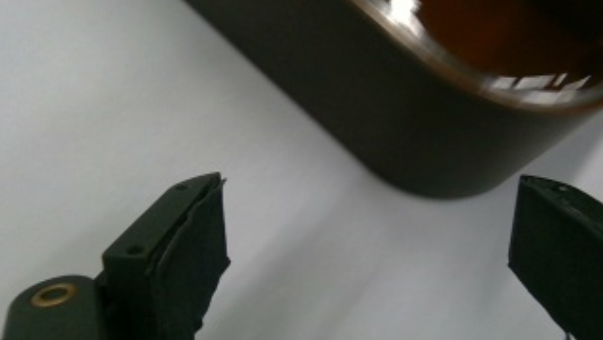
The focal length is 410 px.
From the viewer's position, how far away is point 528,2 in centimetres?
19.6

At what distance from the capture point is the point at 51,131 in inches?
5.95

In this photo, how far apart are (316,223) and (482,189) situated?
0.062 meters

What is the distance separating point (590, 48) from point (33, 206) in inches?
9.42

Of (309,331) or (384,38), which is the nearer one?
(384,38)

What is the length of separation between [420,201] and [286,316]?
0.208 ft

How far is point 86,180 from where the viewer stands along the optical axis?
14.5cm

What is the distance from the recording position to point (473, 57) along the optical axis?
18.0 centimetres

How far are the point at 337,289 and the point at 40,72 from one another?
0.443 feet

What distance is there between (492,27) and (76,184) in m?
0.187

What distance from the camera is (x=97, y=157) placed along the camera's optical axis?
0.487 feet

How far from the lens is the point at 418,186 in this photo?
0.144 m

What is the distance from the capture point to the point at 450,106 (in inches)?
4.02

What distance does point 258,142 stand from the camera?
0.155 meters

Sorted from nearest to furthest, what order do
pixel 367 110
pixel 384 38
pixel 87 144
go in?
pixel 384 38
pixel 367 110
pixel 87 144

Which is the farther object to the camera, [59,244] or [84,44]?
[84,44]

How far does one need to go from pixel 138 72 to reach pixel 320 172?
0.264ft

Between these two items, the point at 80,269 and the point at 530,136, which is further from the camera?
the point at 80,269

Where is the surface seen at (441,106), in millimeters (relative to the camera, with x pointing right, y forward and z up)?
(36, 104, 16)

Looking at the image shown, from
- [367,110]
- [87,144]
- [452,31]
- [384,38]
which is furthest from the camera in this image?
[452,31]

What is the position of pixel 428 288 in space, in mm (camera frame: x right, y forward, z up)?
(44, 137, -41)

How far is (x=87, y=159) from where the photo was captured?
0.148 m

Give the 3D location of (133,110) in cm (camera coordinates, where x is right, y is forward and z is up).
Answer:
(-6.2, 15.7, 2.2)
